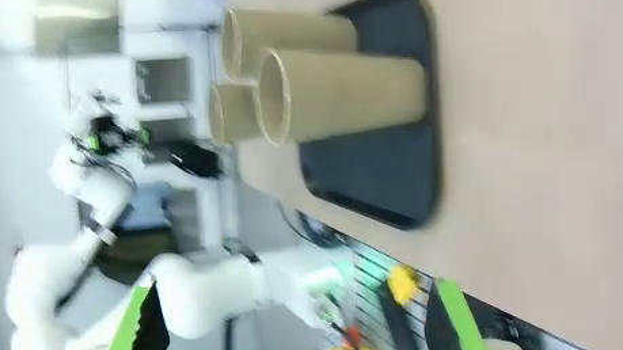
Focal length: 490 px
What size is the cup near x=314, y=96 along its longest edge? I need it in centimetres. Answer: Best guess, 17.0 cm.
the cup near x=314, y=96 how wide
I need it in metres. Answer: About 0.074 m, judging by the image.
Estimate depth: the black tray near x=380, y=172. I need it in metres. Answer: Depth: 0.584 m.
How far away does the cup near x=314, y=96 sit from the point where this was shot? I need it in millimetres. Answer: Depth: 417 mm.
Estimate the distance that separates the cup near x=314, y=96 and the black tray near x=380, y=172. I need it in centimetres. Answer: It comes to 20.1 cm.
